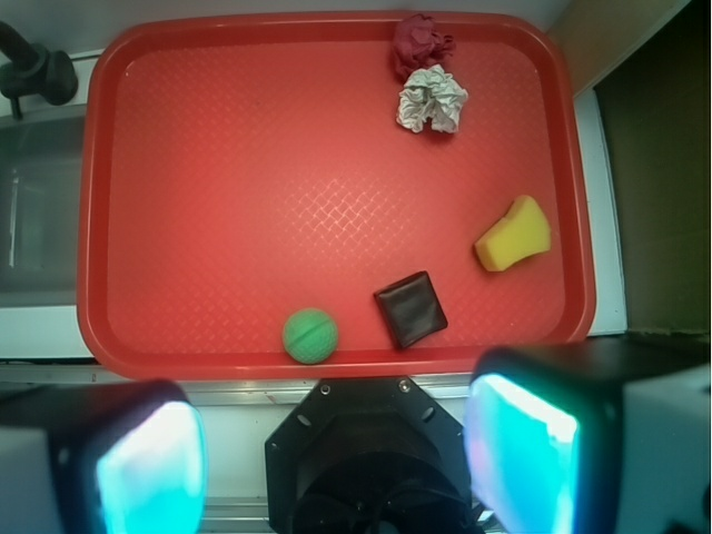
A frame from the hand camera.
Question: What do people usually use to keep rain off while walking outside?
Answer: An umbrella

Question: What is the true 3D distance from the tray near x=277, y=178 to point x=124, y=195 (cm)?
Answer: roughly 13 cm

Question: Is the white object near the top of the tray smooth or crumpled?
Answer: It is crumpled into a loose ball.

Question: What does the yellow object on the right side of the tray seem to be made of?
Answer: Sponge or foam

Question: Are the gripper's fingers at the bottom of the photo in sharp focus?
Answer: No, they look blurry

